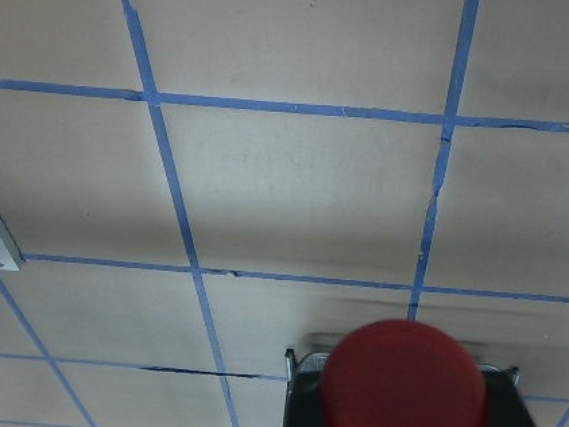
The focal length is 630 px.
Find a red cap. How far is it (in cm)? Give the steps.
Position in the image: (403, 389)
Edge pixels: (324, 405), (484, 405)
Span in the image = 484 − 324 = 160 px
Real span ≈ 3.4 cm
Distance = focal length × real span ÷ span in the image = 630 × 3.4 ÷ 160 = 13.4 cm
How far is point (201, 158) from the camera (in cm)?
55.0
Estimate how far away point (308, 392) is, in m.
0.144
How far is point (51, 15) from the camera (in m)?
0.454
